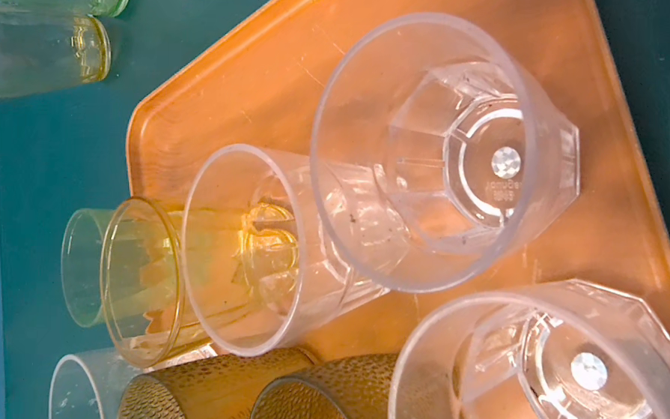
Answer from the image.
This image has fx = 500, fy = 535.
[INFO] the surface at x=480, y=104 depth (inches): 9.0
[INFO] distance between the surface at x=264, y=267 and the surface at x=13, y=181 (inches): 22.4
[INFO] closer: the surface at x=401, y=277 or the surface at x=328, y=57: surface at x=401, y=277
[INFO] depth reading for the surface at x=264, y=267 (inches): 10.7
